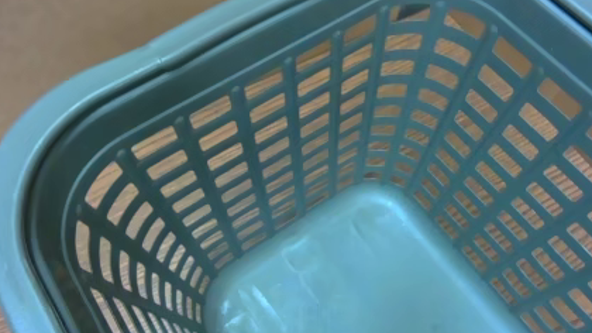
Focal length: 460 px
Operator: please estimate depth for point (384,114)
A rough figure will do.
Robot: About 16 inches
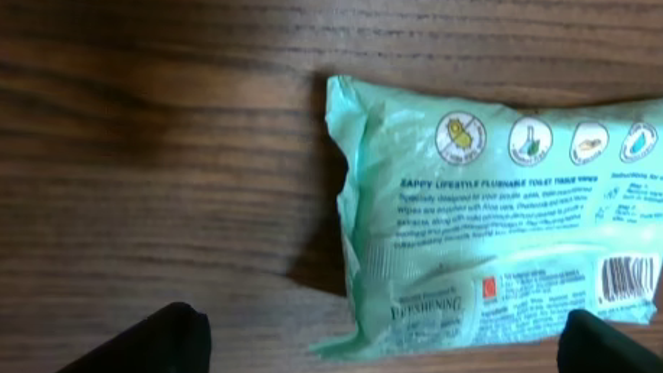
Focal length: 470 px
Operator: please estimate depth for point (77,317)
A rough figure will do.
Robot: About 5 inches
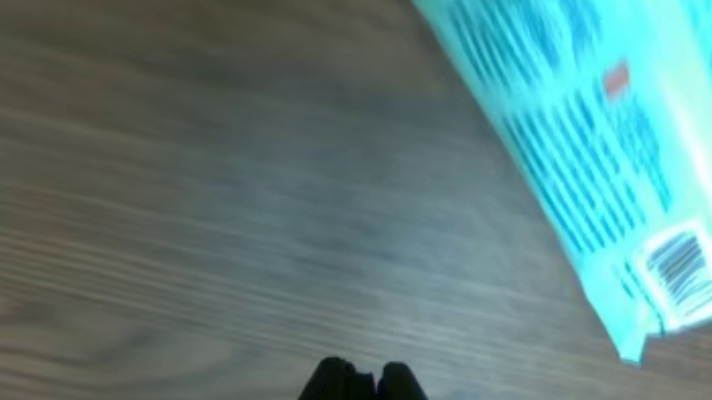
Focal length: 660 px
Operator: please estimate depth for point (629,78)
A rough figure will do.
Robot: About 5 inches
